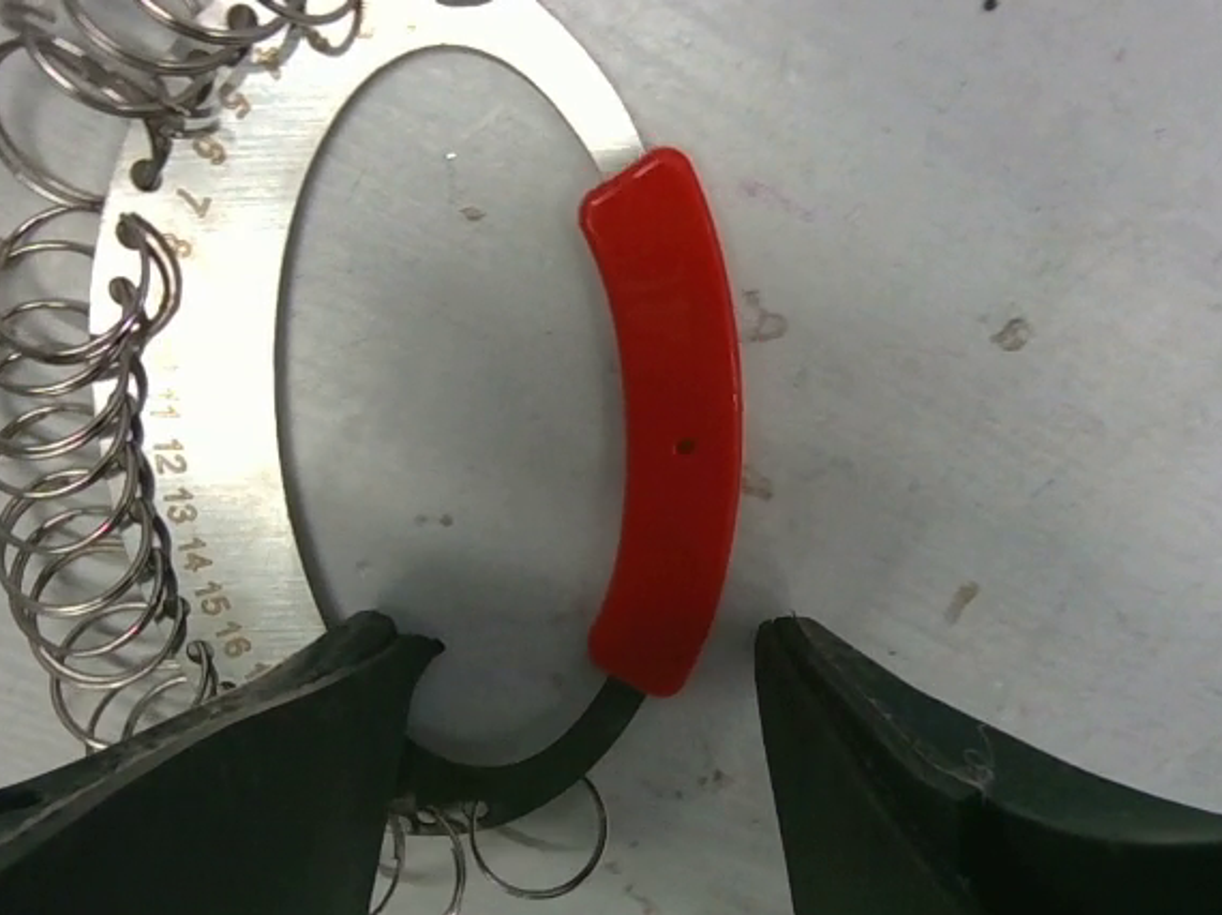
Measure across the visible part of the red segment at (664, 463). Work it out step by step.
Real size ≈ 8.4 cm
Endpoints: (658, 151), (669, 695)
Size in pixels = sqrt((669 - 658)^2 + (695 - 151)^2) = 544 px
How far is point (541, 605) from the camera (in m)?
0.150
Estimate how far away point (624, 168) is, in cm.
12.8
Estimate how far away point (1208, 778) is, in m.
0.164
